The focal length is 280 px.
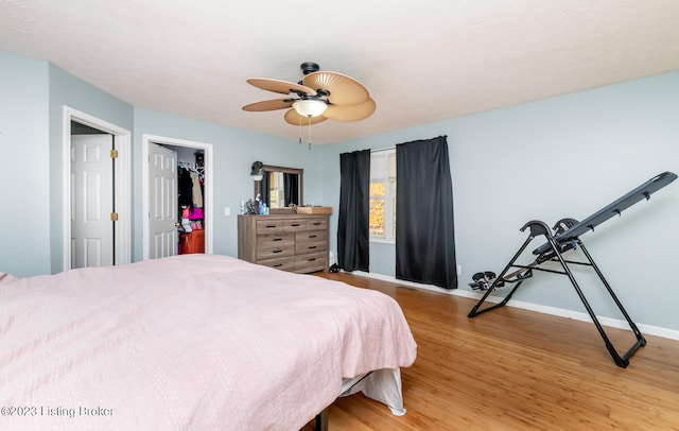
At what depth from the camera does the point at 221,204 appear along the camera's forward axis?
13.3 feet

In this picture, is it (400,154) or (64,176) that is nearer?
(64,176)

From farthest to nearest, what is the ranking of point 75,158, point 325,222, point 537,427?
point 325,222
point 75,158
point 537,427

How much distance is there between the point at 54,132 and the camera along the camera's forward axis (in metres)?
2.35

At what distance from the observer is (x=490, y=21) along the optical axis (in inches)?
70.7

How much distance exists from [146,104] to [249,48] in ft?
6.45

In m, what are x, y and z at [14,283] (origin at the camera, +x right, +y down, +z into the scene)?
(-1.87, 0.39, 1.62)

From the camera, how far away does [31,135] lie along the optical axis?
2230mm

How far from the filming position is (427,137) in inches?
158

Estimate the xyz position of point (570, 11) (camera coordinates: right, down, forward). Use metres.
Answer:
(1.39, -1.23, 1.70)

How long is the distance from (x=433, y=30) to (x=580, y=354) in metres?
2.69

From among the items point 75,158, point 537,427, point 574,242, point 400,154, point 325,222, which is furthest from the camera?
point 325,222

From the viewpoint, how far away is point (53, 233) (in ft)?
7.73

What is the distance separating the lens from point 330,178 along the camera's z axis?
5.30 meters

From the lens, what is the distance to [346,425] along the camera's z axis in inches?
58.7

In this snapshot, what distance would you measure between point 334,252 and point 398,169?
6.42ft

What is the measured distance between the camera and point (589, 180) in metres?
2.87

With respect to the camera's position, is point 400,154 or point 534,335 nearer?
point 534,335

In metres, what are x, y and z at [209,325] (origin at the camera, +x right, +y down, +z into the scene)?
(-0.51, 0.43, 1.10)

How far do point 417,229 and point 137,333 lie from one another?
355 cm

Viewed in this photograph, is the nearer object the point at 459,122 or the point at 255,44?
the point at 255,44

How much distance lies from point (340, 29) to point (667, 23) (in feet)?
6.93

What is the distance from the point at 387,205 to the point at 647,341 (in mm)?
3089
